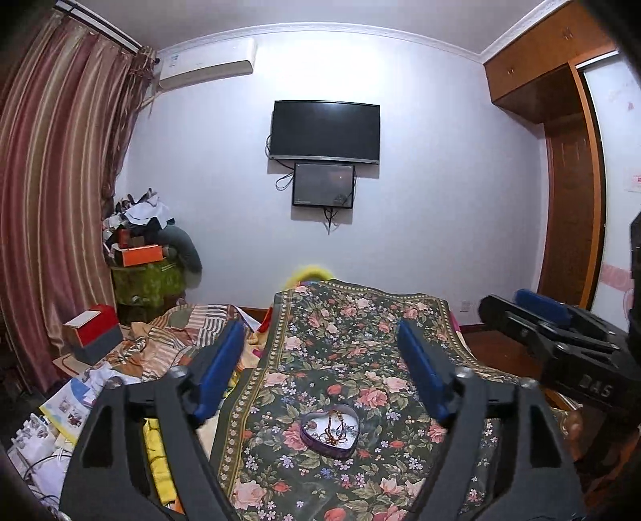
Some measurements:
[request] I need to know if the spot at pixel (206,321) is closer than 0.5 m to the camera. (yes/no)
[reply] No
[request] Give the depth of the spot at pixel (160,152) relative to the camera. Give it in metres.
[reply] Maybe 1.545 m.
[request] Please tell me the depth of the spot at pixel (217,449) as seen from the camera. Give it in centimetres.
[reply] It's roughly 30.3 cm from the lens.
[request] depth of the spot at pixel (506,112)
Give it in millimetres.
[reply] The spot at pixel (506,112) sits about 1447 mm away.
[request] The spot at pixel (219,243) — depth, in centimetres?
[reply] The camera is 169.1 cm from the spot at pixel (219,243).
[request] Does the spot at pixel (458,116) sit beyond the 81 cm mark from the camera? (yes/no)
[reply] Yes
